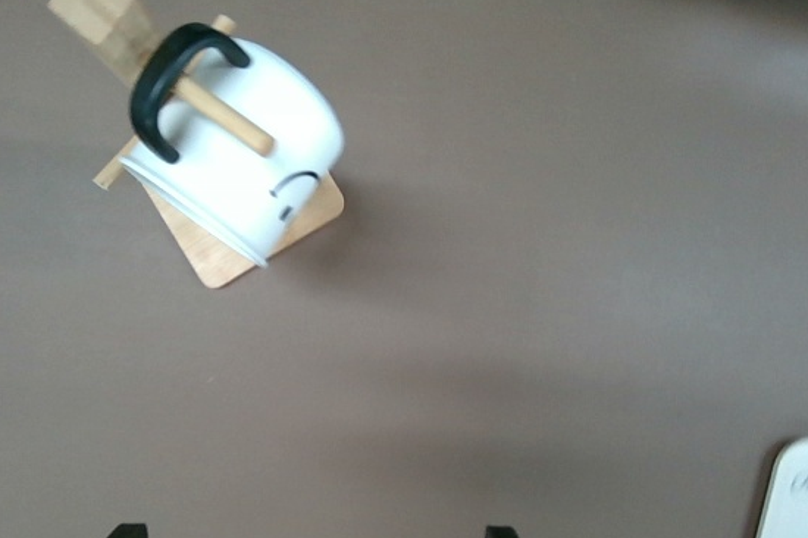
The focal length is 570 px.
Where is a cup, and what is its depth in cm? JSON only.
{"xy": [246, 196], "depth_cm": 28.1}
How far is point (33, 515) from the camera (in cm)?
58.0
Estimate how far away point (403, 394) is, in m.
0.581
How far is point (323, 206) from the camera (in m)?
0.559
